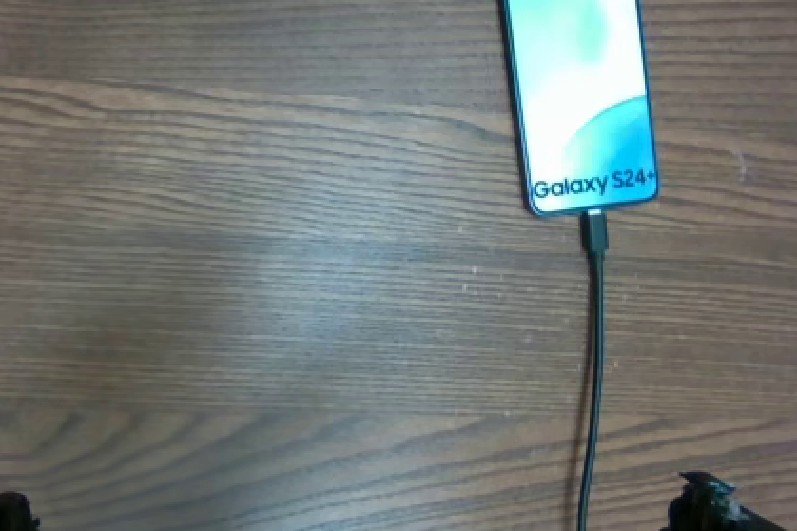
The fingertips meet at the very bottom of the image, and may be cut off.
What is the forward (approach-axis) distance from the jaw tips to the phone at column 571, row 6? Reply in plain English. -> Around 29.3 cm to go.
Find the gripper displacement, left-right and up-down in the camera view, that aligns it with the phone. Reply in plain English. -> You'd go 12.6 cm to the right and 7.3 cm up.
